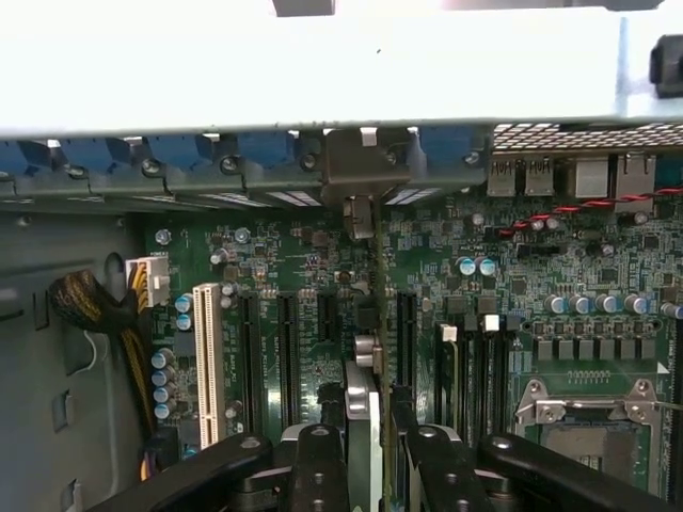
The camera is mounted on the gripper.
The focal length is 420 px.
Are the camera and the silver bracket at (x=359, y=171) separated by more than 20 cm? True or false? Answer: False
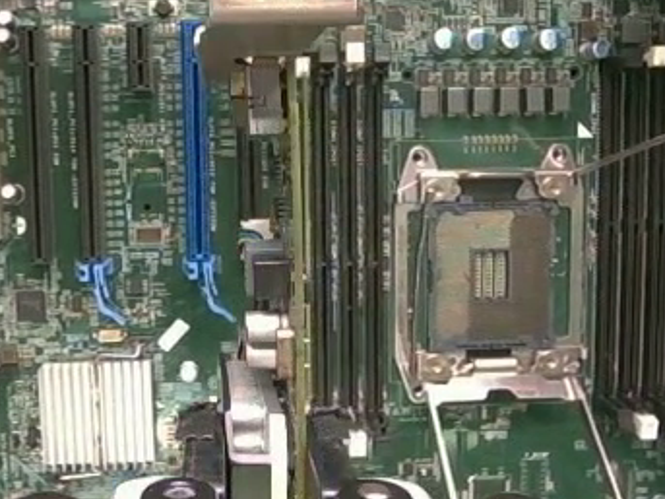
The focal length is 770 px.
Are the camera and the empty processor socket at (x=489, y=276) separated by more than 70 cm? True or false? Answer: False
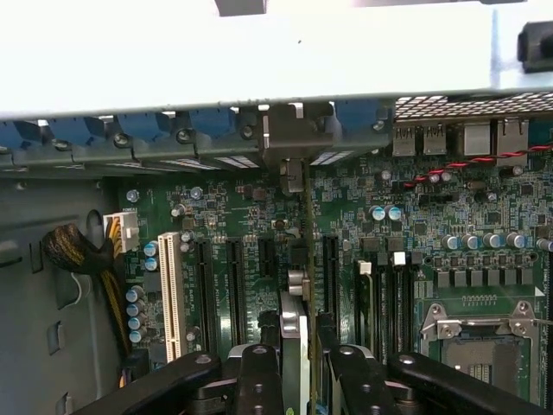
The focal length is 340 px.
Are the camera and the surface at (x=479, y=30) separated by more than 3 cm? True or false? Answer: True
